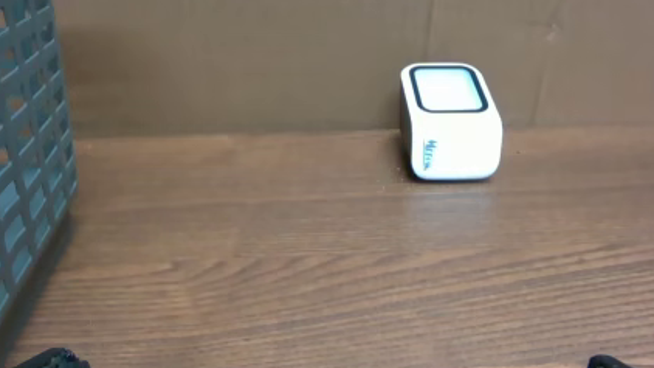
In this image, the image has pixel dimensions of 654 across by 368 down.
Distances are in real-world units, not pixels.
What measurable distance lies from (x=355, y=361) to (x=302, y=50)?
0.385 m

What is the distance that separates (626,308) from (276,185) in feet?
1.043

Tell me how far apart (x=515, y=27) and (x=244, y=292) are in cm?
44.2

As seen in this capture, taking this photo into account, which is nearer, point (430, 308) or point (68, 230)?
point (430, 308)

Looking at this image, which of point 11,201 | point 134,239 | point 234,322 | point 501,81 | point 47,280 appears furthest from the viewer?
point 501,81

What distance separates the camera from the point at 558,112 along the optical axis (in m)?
0.641

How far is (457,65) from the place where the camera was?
55.5 centimetres

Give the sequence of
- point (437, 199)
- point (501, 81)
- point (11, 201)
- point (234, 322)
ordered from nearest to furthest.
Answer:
point (11, 201), point (234, 322), point (437, 199), point (501, 81)

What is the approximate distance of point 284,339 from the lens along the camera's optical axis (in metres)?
0.326

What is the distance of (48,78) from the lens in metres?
0.374

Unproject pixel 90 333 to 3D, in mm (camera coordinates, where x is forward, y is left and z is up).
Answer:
(330, 157, -99)

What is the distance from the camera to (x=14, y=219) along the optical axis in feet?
1.038

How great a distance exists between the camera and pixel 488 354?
1.028 ft

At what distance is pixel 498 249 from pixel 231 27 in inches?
14.67

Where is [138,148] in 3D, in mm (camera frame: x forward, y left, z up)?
(583, 218, 41)

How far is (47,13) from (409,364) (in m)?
0.349

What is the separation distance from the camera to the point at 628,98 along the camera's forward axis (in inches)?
25.09

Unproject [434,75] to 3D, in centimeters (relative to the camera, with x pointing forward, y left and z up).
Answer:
(54.2, -11.5, 11.6)

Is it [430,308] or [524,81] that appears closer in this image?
[430,308]

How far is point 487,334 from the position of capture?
0.329m

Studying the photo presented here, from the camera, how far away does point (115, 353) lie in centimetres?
31.5

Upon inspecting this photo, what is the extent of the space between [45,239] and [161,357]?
0.120 metres

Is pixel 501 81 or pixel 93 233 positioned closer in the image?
pixel 93 233
